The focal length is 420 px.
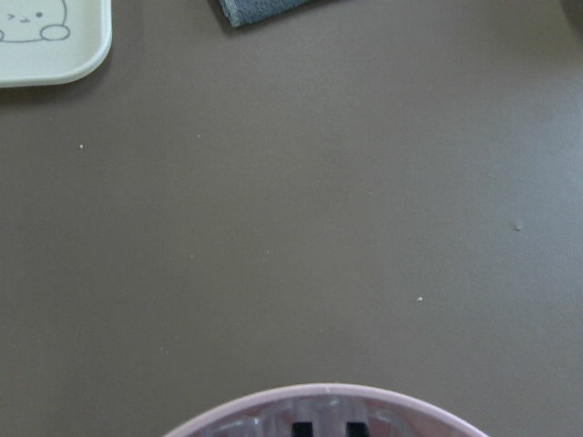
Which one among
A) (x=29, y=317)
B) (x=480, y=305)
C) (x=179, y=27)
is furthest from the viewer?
(x=179, y=27)

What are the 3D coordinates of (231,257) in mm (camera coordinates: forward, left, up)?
(251, 36, -24)

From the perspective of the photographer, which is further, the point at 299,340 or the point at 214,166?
the point at 214,166

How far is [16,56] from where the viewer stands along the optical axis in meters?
0.267

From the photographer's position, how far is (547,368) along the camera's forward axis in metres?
0.251

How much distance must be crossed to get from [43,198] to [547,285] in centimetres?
31.3

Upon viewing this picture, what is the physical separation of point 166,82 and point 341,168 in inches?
5.00

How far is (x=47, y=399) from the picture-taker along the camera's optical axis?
226 mm

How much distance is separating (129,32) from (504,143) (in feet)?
0.860

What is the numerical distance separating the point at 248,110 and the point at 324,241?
0.324 feet

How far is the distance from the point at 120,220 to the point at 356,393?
17.3 cm

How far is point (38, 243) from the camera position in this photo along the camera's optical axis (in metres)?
0.244

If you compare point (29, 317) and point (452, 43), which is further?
point (452, 43)

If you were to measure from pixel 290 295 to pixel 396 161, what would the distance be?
111 millimetres

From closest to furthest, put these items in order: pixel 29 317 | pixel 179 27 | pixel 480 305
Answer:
pixel 29 317 → pixel 480 305 → pixel 179 27

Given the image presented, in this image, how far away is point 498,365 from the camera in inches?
9.82

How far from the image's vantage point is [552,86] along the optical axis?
0.298m

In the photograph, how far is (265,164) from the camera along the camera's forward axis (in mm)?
267

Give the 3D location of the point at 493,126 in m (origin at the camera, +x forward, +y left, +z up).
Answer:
(0.287, -0.137, 0.062)

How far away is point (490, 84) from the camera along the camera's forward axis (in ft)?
0.966

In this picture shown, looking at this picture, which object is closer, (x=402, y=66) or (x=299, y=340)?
(x=299, y=340)

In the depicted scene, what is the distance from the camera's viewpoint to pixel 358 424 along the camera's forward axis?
0.156 metres

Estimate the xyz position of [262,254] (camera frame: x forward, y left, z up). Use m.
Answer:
(0.253, 0.018, -0.022)
